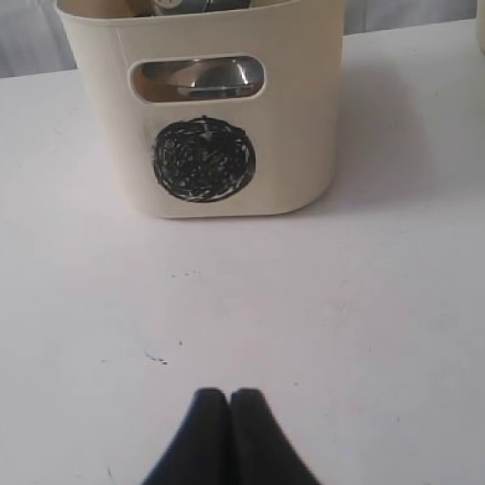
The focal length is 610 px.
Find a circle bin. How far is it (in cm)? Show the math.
Position in the image: (201, 149)
Edges: (96, 109), (338, 109)
Size in pixels = 338 − 96 = 242 px
Physical size ≈ 15.5 cm
Distance = focal length × physical size ÷ size in pixels = 610 × 15.5 ÷ 242 = 39.1 cm
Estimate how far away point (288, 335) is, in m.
0.335
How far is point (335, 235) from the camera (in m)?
0.403
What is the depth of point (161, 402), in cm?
30.8
